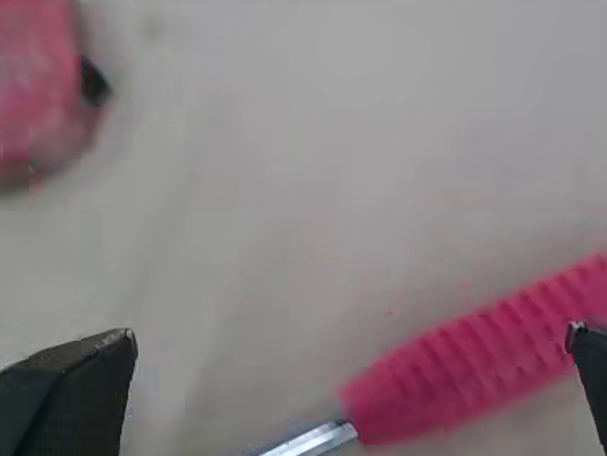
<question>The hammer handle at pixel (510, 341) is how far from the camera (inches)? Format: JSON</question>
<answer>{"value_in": 4.9}</answer>
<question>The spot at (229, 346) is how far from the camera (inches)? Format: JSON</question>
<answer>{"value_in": 5.9}</answer>
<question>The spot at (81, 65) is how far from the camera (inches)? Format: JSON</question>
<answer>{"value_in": 7.3}</answer>
